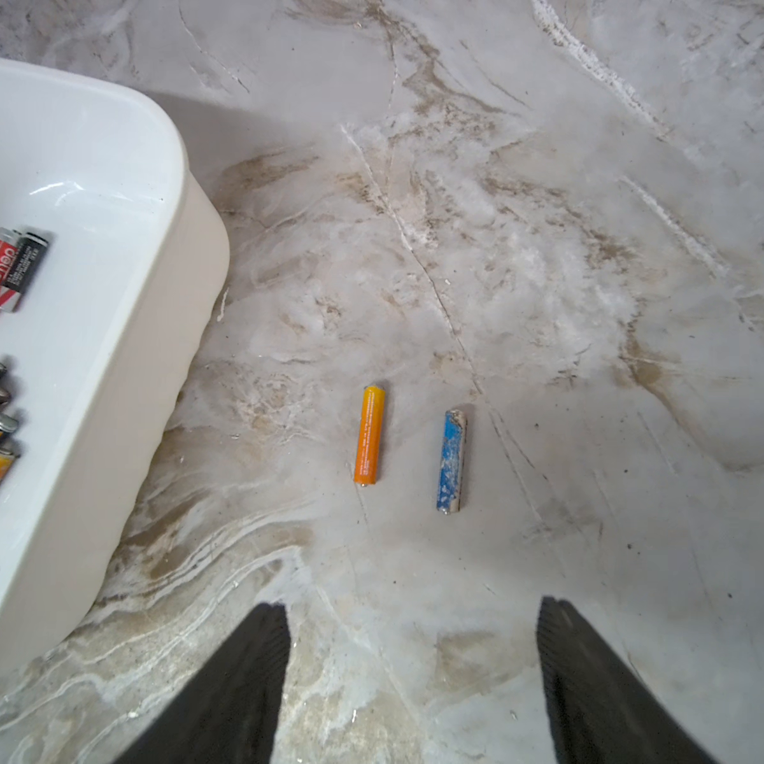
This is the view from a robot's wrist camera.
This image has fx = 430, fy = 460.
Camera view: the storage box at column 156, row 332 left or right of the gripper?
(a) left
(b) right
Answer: a
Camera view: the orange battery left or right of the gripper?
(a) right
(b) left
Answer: b
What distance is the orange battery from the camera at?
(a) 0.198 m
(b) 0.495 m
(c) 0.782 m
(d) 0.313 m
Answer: a
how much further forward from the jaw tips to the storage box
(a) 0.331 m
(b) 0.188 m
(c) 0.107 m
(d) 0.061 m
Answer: c
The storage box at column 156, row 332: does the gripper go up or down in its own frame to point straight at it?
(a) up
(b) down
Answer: a
